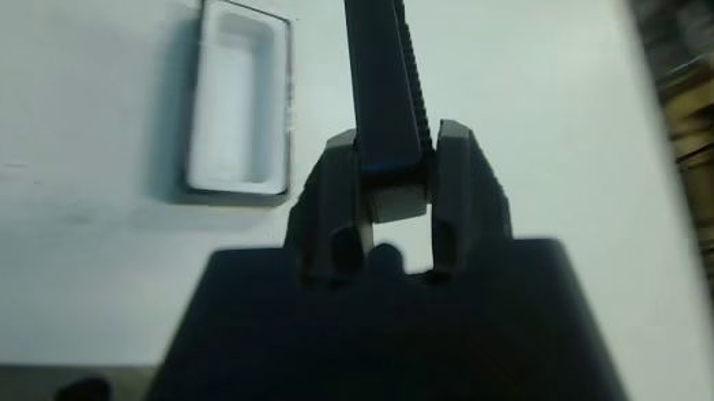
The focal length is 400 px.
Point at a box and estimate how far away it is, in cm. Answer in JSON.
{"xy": [237, 96], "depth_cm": 22.7}
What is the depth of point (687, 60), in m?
3.132
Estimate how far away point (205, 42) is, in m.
0.205
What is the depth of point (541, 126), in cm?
42.1
